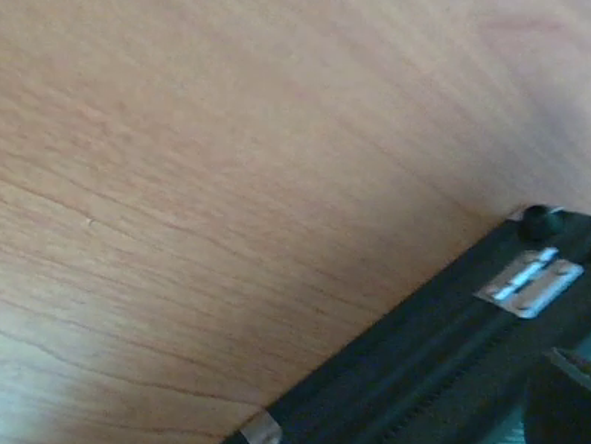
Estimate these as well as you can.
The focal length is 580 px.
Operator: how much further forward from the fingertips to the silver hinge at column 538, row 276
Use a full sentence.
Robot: The fingertips would draw level with the silver hinge at column 538, row 276 after a forward move of 10.0 cm.
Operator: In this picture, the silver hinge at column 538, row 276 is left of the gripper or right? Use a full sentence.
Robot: Horizontally, the silver hinge at column 538, row 276 is offset from the gripper to the right.
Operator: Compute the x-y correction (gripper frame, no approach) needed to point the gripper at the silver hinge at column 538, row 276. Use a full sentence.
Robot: The sideways and vertical offset from the gripper's axis to the silver hinge at column 538, row 276 is 9.9 cm to the right and 4.7 cm down.
